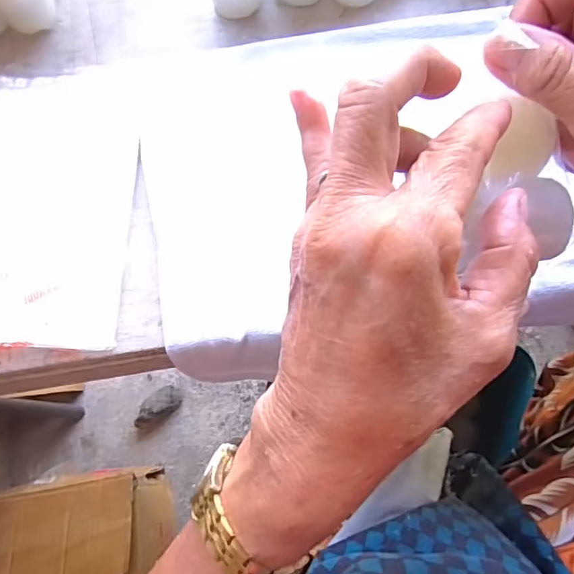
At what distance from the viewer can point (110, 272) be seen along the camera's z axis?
0.969ft

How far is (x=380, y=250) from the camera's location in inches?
5.46

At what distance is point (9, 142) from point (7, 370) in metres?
0.140

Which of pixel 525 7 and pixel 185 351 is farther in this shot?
pixel 185 351

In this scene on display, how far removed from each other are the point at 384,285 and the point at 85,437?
0.989 metres

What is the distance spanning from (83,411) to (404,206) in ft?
3.286

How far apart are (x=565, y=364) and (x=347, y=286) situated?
1.500 ft

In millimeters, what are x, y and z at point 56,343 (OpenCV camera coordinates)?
(-125, 30, 279)

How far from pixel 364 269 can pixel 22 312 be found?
0.693 feet

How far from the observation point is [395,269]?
0.138 metres

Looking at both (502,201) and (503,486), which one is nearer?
(502,201)

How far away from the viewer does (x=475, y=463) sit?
19.72 inches

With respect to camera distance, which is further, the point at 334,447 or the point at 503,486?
the point at 503,486

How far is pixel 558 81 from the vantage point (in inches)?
6.67

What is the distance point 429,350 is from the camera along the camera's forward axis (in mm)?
147

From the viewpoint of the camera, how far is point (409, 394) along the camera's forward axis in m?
0.148

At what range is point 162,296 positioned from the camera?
293 millimetres

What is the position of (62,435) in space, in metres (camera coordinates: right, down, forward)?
(-0.433, 0.284, 1.007)

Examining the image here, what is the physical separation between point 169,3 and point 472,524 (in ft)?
1.466

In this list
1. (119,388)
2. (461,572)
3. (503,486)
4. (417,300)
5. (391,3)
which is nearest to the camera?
(417,300)

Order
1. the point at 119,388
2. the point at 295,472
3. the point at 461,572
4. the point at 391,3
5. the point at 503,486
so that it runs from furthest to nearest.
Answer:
the point at 119,388, the point at 503,486, the point at 391,3, the point at 461,572, the point at 295,472

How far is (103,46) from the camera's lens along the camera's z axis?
0.344m

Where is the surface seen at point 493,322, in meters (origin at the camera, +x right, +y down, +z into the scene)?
(0.063, 0.011, 0.155)
